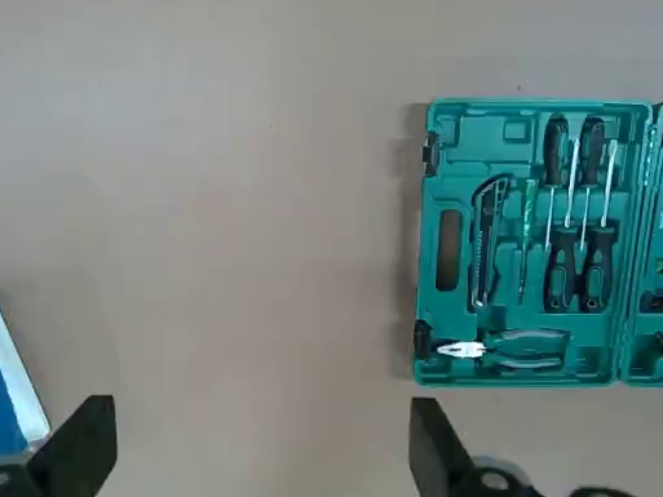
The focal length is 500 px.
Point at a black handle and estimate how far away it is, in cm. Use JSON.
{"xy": [558, 284], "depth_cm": 60.9}
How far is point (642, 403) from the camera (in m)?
0.670
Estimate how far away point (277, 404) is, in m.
0.679
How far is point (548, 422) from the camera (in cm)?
67.9
